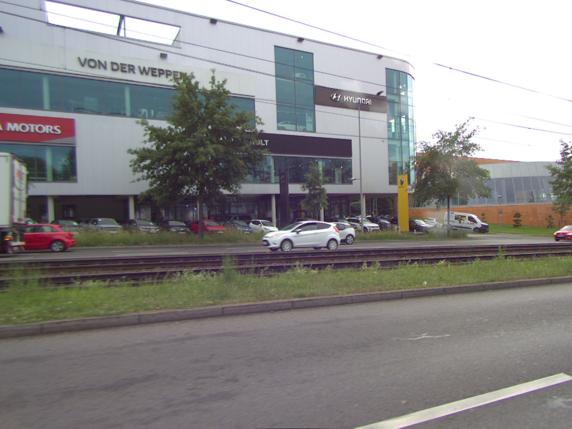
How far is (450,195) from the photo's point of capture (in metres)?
36.6

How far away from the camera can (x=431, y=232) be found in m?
33.0

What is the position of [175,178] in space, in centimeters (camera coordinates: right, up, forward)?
(-805, 252, 2600)

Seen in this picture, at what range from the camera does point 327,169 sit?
51495mm

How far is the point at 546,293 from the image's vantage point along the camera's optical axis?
6713 millimetres

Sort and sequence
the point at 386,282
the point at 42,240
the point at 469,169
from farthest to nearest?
the point at 469,169, the point at 42,240, the point at 386,282

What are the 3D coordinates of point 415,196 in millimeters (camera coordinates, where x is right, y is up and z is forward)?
(12928, 1712, 34706)

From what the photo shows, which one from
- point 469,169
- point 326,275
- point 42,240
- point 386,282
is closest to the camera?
point 386,282

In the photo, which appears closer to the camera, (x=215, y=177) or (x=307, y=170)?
(x=215, y=177)

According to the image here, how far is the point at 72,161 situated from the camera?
3013 cm

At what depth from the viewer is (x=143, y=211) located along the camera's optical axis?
214ft

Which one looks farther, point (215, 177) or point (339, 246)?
point (215, 177)

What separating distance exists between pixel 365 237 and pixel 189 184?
1476 centimetres

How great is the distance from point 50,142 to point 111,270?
26.6 meters

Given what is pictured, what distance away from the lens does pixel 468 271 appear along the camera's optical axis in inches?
332

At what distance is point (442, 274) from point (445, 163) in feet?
94.1

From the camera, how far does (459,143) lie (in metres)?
34.1

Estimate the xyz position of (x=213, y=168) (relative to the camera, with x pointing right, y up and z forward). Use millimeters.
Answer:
(-5391, 3350, 26682)

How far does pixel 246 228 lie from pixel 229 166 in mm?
6225

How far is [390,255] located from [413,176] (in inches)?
916

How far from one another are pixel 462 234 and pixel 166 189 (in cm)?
2767

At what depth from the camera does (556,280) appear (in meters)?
7.98

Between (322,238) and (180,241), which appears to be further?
(180,241)
